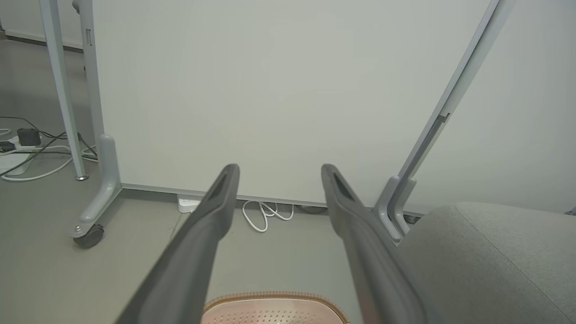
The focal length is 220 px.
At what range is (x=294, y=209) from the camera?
0.892m

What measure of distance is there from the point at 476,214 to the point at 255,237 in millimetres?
607

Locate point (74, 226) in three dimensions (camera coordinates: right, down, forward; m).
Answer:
(-0.547, 0.182, 0.535)

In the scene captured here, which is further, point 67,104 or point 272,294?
point 67,104

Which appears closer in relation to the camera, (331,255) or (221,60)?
(221,60)

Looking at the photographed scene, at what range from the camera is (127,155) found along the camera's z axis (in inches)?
25.22

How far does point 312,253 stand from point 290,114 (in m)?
0.459

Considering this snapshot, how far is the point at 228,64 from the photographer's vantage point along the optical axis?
1.817 feet

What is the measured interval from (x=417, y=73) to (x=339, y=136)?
0.940 ft

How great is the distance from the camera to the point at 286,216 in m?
0.843

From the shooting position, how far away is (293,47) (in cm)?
55.4

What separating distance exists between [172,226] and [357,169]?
2.101ft

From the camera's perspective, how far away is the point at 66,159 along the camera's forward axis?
0.819 metres

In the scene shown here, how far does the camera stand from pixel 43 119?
3.164 ft

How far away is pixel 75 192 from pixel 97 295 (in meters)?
0.406

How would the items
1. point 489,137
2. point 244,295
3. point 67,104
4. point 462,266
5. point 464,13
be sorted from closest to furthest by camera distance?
1. point 244,295
2. point 462,266
3. point 464,13
4. point 67,104
5. point 489,137

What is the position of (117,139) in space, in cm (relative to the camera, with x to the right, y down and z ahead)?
(-48.7, -4.5, 61.2)

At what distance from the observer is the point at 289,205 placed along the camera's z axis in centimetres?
89.8

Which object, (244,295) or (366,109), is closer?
(244,295)

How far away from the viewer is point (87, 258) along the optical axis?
536mm

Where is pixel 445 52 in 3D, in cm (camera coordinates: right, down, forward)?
(44.8, -29.3, 60.8)

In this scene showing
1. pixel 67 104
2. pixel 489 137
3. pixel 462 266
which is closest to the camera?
pixel 462 266

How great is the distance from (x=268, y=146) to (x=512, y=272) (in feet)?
2.016
